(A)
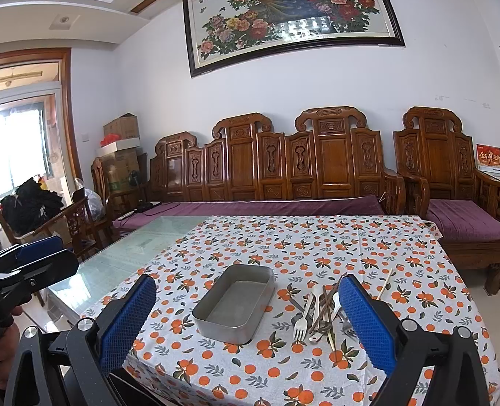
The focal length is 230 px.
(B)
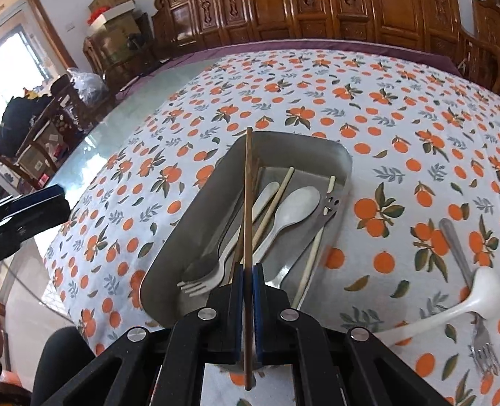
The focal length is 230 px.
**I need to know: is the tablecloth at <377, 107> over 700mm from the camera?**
No.

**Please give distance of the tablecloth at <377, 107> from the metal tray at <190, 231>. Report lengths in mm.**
Around 336mm.

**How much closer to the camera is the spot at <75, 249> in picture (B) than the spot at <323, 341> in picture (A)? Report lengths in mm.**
51mm.

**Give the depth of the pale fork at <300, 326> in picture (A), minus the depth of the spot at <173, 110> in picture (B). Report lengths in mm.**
-99mm.

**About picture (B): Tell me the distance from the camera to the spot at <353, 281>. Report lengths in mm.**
Around 173mm.

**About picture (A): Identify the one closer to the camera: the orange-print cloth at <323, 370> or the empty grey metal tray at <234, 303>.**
The orange-print cloth.

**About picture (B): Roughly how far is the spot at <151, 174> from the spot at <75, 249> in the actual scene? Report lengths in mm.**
Around 191mm.

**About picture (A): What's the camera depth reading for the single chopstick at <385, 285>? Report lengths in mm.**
Around 451mm.

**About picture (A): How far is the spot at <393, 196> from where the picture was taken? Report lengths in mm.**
Around 983mm.

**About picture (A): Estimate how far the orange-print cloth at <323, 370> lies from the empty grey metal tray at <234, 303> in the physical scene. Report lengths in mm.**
Around 266mm.

